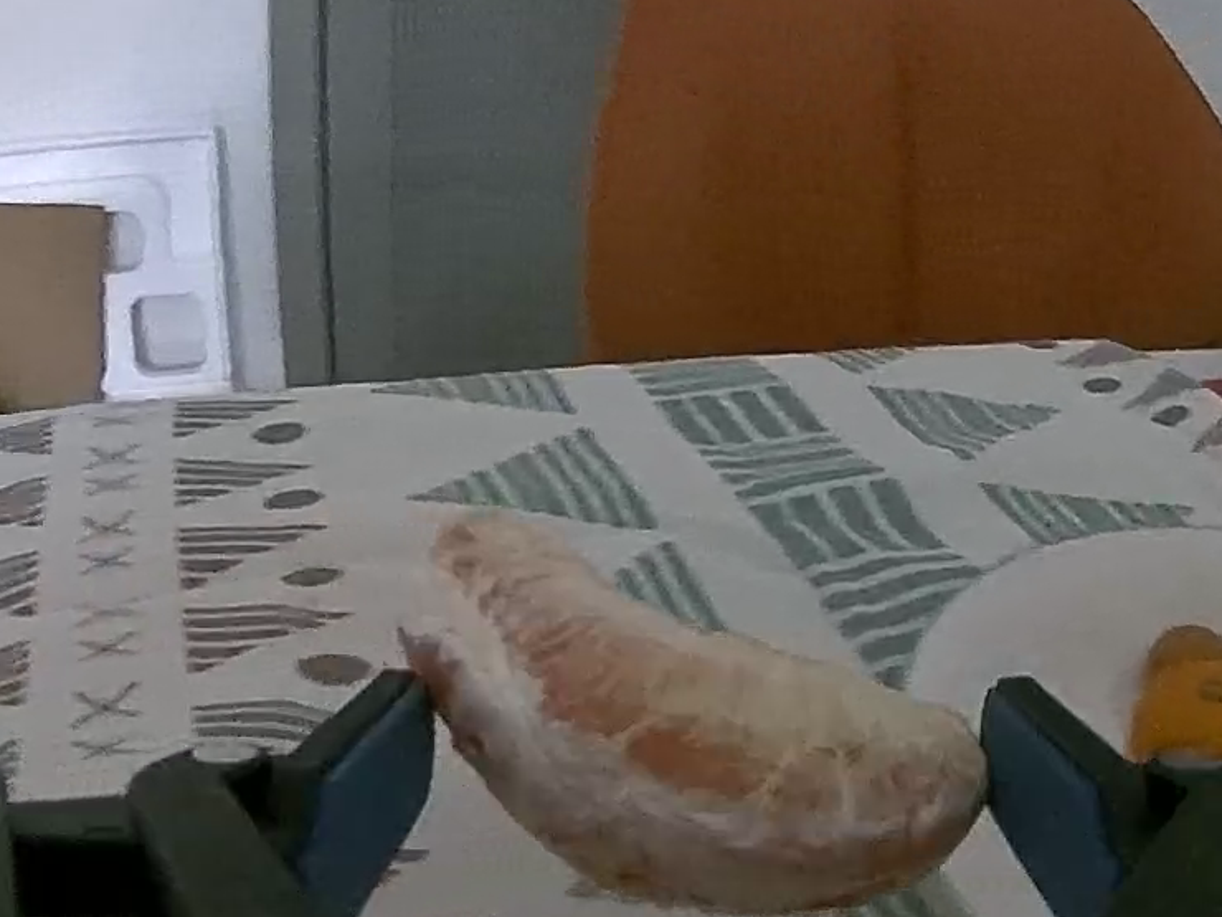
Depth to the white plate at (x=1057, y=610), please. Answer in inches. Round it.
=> About 12 in
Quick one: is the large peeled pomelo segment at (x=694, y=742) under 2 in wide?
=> Yes
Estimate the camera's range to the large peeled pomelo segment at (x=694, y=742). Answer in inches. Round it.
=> About 5 in
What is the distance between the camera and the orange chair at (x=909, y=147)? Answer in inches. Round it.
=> About 30 in
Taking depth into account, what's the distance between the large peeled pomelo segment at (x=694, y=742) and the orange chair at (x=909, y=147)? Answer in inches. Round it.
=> About 27 in
